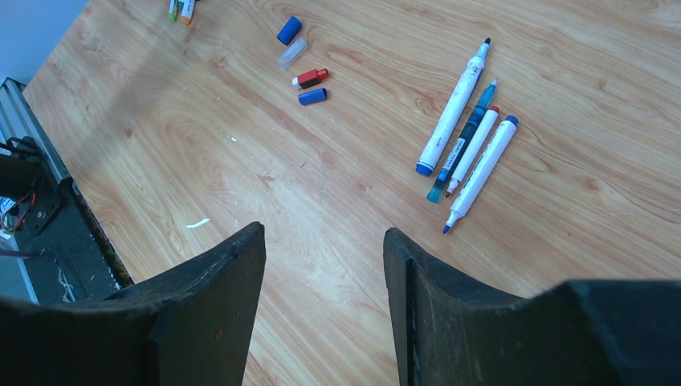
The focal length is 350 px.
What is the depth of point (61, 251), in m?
0.479
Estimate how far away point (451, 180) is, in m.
0.292
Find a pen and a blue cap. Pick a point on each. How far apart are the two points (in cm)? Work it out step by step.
Pen: pixel (499, 141), depth ≈ 28.0 cm
Blue cap: pixel (291, 28), depth ≈ 40.4 cm
Gap across the image ≈ 23.9 cm
Depth gap = 40.4 − 28.0 = 12.4 cm
Straight-line distance = √(gap across the image² + depth gap²) = √(23.9² + 12.4²) = 26.9 cm
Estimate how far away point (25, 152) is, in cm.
57.0
